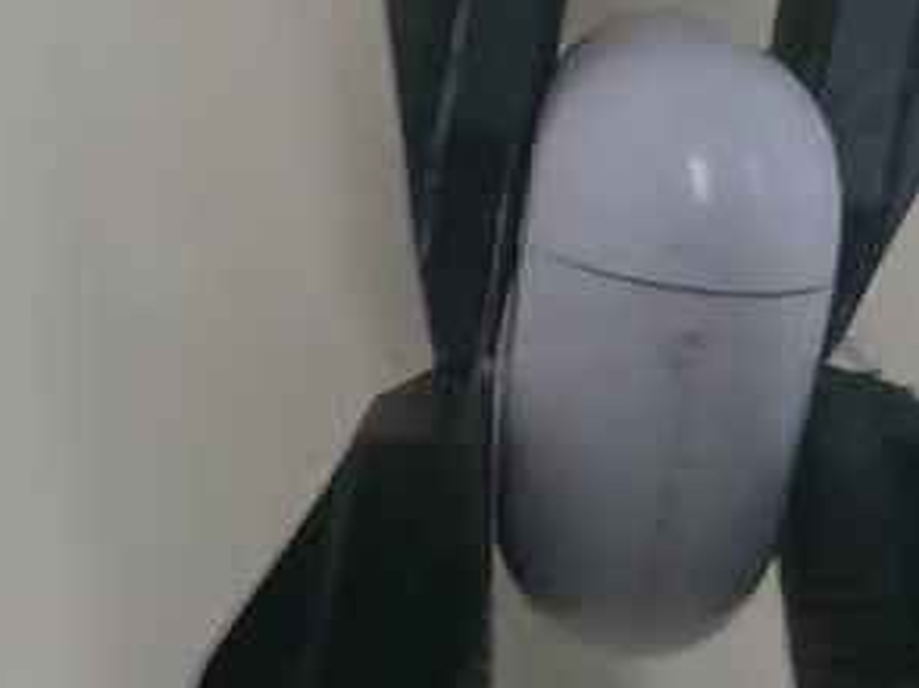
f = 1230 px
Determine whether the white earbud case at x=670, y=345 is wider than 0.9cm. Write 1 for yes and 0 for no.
1
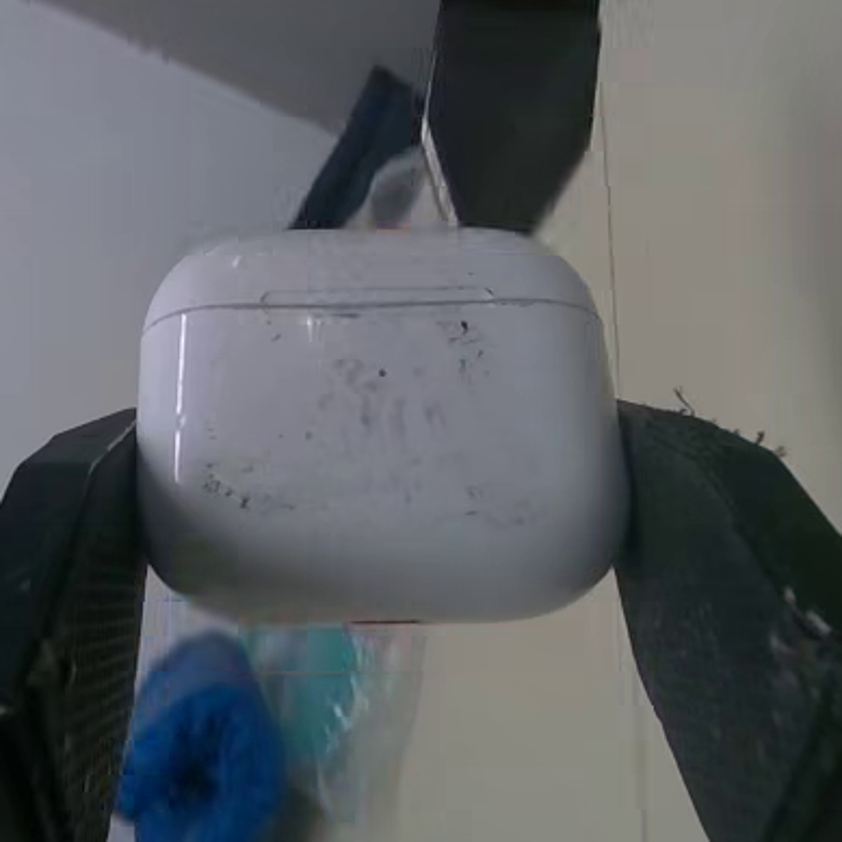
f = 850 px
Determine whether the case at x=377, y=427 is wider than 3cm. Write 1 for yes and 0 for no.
1
